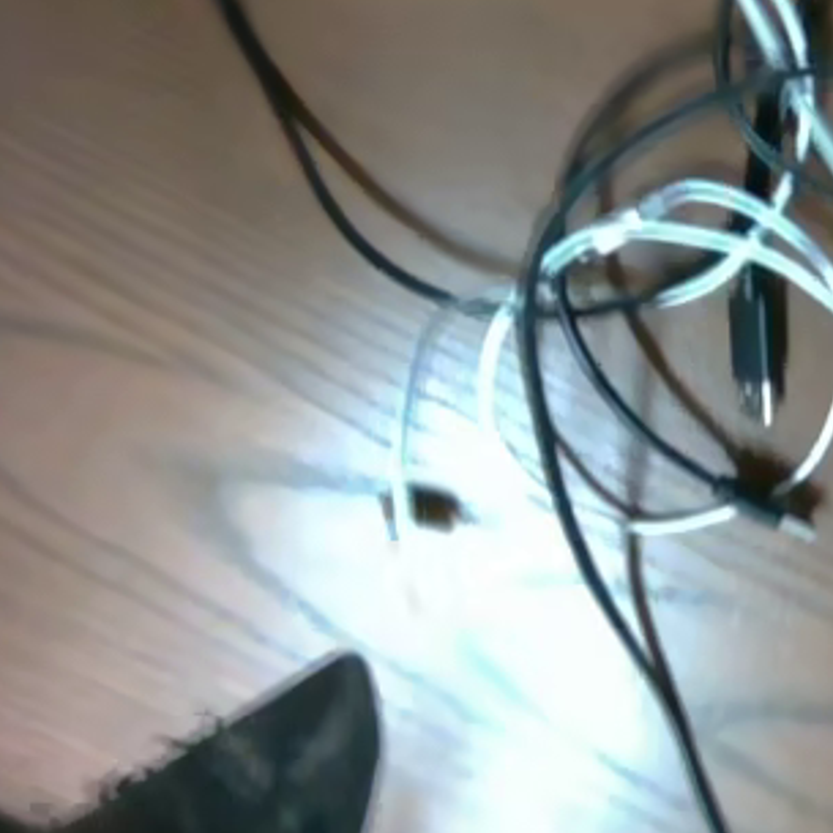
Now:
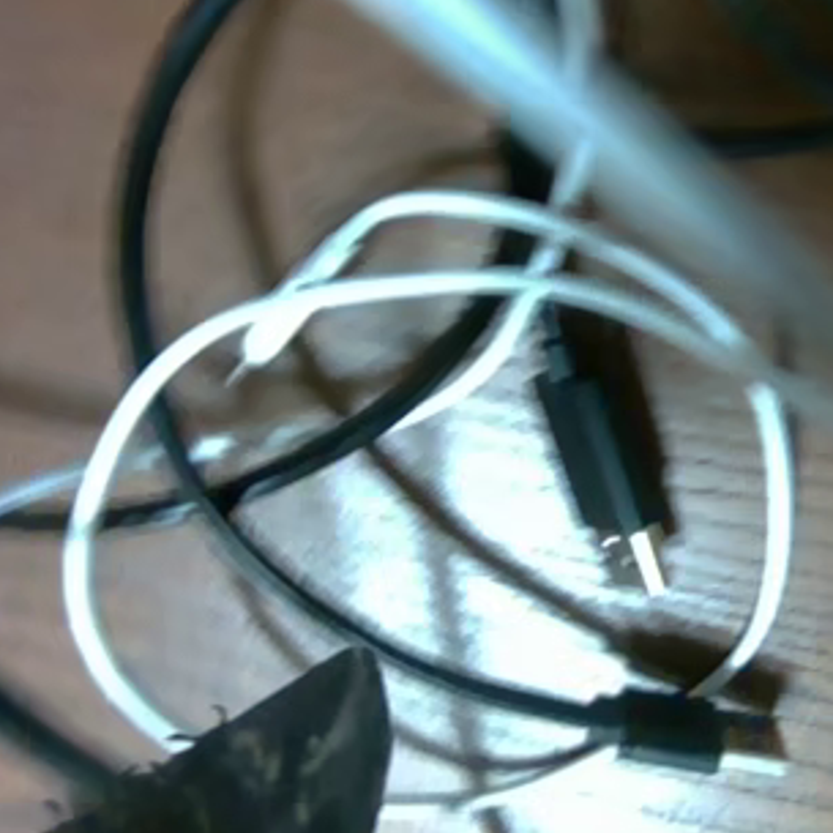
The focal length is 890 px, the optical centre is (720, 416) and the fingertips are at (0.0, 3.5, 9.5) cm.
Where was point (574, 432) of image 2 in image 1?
[747, 325]
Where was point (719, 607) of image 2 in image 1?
[793, 446]
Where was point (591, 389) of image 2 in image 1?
[761, 304]
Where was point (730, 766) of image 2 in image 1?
[785, 529]
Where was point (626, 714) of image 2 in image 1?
[734, 489]
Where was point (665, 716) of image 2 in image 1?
[754, 496]
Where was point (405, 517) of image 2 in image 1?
[637, 353]
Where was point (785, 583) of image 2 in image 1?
[832, 440]
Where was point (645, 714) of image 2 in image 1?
[744, 492]
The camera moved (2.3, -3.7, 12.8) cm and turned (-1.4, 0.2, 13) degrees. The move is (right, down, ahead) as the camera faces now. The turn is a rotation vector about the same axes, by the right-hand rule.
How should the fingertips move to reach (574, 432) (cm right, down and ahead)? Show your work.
Same point in image 1: (747, 325)
Lens distortion: small
Corrected for the turn = (747, 325) rotated by (1.4, -0.2, -13) degrees = (720, 300)
Parallax in x = 720 − 574 = 146 px
Pixels from centre = 720 − 720 = 0 px
Depth = (focal length × move right − pixels from centre × move ahead) ÷ parallax = (890 × 2.3 − 0 × 12.8) ÷ 146 = (2047 − 0) ÷ 146 = 2047 ÷ 146 = 14.0 cm
Right of the camera = (x − centre x) × depth ÷ focal length = (574 − 720) × 14.0 ÷ 890 = -2.3 cm
Down from the camera = (y − centre y) × depth ÷ focal length = (432 − 416) × 14.0 ÷ 890 = 0.3 cm
Offset = (right, down, depth) − fingertips = (-2.3, 0.3, 14.0) − (0.0, 3.5, 9.5) = (-2.3, -3.2, 4.5) cm
Is that point where the fingertips would close? no
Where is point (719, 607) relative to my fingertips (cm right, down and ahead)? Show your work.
Same point in image 1: (793, 446)
Lens distortion: small
Corrected for the turn = (793, 446) rotated by (1.4, -0.2, -13) degrees = (792, 408)
Parallax in y = 408 − 607 = -199 px
Pixels from centre = 408 − 416 = -8 px
Depth = (focal length × move down − pixels from centre × move ahead) ÷ parallax = (890 × (-3.7) − (-8) × 12.8) ÷ (-199) = (-3293 − (-102.4)) ÷ (-199) = -3190.6 ÷ (-199) = 16.0 cm
Right of the camera = (x − centre x) × depth ÷ focal length = (719 − 720) × 16.0 ÷ 890 = 0.0 cm
Down from the camera = (y − centre y) × depth ÷ focal length = (607 − 416) × 16.0 ÷ 890 = 3.4 cm
Offset = (right, down, depth) − fingertips = (0.0, 3.4, 16.0) − (0.0, 3.5, 9.5) = (0.0, -0.1, 6.5) cm
Is that point where the fingertips would close? no
